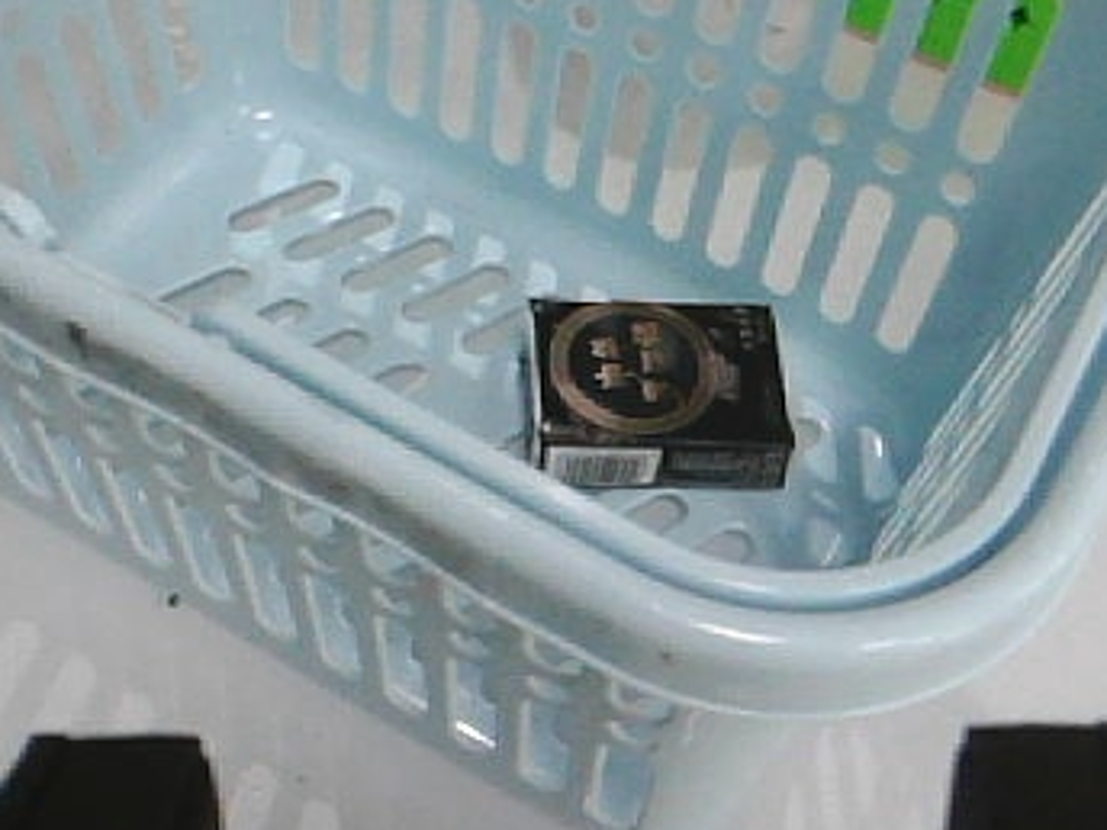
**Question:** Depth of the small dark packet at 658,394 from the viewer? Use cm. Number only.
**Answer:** 43.8

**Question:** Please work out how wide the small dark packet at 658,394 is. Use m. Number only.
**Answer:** 0.071

